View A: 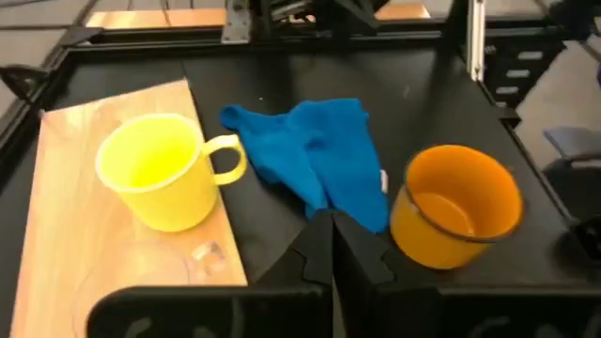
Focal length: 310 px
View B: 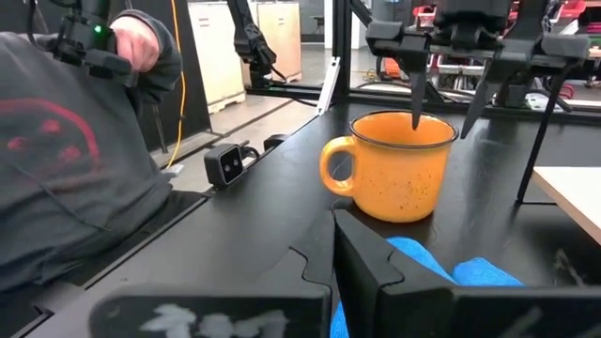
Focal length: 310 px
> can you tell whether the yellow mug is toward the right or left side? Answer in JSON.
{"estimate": "right"}
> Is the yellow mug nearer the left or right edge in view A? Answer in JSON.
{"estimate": "left"}
